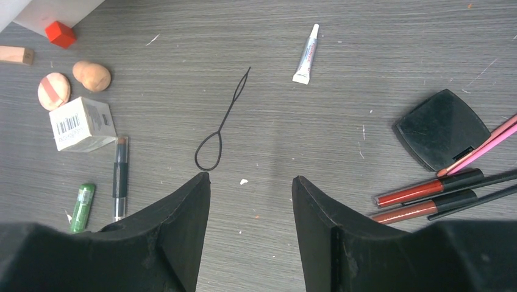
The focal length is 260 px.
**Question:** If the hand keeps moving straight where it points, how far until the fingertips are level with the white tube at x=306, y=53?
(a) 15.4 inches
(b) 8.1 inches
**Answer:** b

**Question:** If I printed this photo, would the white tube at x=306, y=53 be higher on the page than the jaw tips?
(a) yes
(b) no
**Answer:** a

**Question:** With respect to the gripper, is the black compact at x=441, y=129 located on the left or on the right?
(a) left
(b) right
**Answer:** b

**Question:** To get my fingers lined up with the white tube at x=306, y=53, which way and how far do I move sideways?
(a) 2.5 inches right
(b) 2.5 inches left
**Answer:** a

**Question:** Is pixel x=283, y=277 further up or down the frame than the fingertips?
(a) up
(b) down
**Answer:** b

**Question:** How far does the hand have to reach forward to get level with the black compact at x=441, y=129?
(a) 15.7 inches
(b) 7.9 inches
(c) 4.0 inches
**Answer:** c

